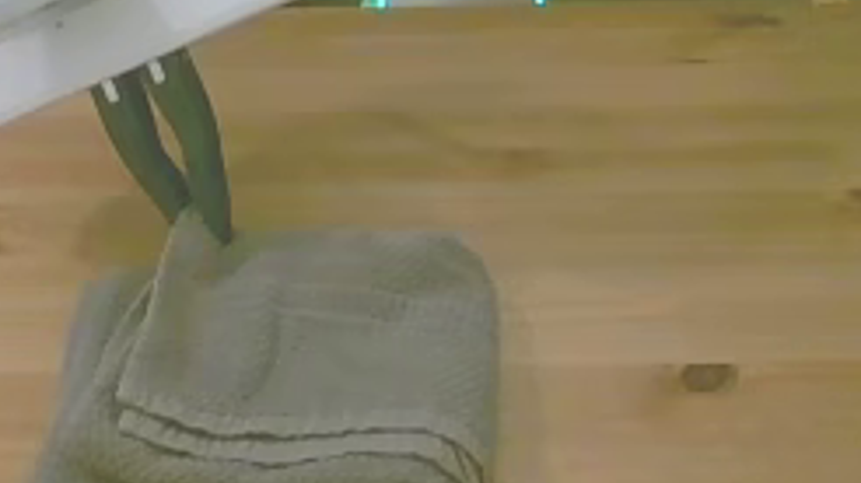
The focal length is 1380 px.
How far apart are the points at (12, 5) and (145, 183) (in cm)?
11.5
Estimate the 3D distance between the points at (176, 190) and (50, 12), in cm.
11.2
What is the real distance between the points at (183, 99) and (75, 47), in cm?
6.2
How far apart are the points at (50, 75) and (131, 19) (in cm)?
5.6
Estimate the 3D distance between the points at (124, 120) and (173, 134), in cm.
2.8
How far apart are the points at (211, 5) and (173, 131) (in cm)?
7.1
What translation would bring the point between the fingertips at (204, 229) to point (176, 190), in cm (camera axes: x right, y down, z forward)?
-1.5, -2.0, -0.1
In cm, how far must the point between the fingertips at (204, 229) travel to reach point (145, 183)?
3.9
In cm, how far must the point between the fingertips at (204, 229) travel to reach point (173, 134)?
5.5
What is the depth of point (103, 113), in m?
0.709
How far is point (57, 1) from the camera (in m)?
0.700
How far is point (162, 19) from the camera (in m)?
0.679
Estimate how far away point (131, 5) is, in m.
0.683
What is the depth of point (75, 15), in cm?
69.5
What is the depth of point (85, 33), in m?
0.695
